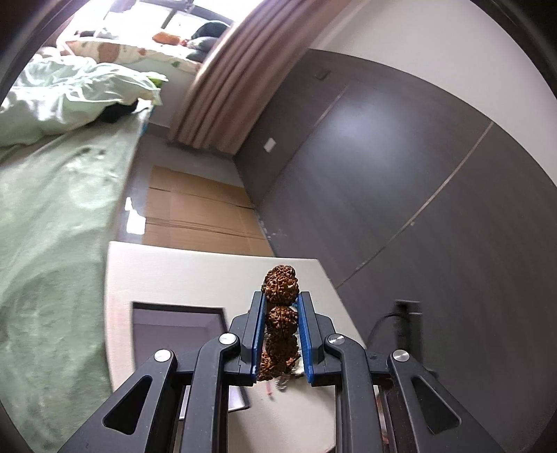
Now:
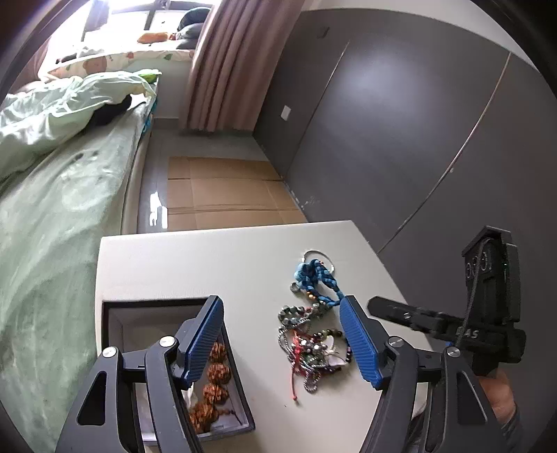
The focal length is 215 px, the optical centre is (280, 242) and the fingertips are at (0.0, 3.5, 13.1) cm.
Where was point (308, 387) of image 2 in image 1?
[279, 386]
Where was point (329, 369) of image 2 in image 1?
[296, 374]
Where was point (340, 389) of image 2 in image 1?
[304, 391]
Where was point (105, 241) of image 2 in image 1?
[114, 246]
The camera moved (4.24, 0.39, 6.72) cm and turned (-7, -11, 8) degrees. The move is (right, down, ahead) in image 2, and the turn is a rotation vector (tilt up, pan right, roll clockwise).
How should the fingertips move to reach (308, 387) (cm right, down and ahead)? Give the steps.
Same point in image 1: (279, 386)
Lens distortion: too large to triangulate
Depth ≈ 19.3 cm
Right of the camera ≈ 3.0 cm
Down from the camera ≈ 15.7 cm
Offset = (right, down, depth) - fingertips = (3.0, 15.7, 19.3) - (0.0, 3.5, 13.1) = (3.0, 12.2, 6.2) cm
Would closing now pinch that exact spot? no
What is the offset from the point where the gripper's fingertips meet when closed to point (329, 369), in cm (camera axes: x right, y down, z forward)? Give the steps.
Same point in image 1: (296, 374)
Lens distortion: too large to triangulate
Depth ≈ 20.7 cm
Right of the camera ≈ 5.6 cm
Down from the camera ≈ 14.3 cm
Offset = (right, down, depth) - fingertips = (5.6, 14.3, 20.7) - (0.0, 3.5, 13.1) = (5.6, 10.8, 7.6) cm
Would closing now pinch that exact spot? no
